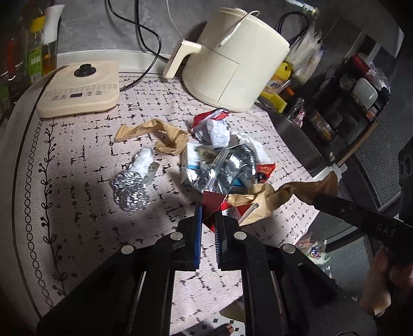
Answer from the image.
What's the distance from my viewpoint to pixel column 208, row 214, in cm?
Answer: 11.7
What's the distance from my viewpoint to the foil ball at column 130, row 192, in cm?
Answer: 14.2
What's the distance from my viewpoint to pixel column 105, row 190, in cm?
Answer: 16.3
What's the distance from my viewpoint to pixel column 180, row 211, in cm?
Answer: 19.1
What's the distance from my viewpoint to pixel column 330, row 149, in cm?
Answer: 59.5
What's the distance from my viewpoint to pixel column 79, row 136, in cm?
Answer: 18.2
